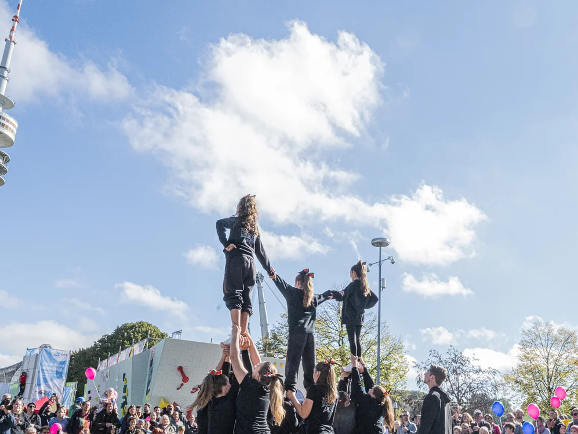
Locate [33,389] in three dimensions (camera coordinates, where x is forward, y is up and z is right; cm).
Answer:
(3010, -889, -1282)

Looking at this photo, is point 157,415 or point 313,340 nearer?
point 313,340

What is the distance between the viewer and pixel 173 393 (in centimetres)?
2962

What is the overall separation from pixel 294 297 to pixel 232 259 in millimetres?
1027

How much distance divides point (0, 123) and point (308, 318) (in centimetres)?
7146

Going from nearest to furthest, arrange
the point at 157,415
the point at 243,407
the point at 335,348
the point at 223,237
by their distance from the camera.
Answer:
the point at 243,407
the point at 223,237
the point at 157,415
the point at 335,348

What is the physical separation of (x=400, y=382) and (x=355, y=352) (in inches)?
1248

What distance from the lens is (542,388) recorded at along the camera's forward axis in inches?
1479

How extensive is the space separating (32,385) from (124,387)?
4671 mm

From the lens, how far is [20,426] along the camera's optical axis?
14156 mm

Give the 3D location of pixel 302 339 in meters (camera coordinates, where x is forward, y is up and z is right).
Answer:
(7.54, -1.64, 0.19)

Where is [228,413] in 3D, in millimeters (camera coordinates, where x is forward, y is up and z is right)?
(5987, -2090, -622)

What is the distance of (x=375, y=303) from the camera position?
806 centimetres

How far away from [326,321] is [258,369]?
30.3 meters

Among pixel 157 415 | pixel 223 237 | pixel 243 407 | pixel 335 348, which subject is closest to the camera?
pixel 243 407

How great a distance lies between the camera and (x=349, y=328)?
821 centimetres

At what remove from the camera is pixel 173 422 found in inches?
684

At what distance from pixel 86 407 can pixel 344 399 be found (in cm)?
1047

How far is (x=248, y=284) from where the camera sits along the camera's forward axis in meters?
7.28

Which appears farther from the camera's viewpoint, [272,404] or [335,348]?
[335,348]

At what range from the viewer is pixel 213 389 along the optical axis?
246 inches

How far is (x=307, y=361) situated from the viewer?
7326 millimetres
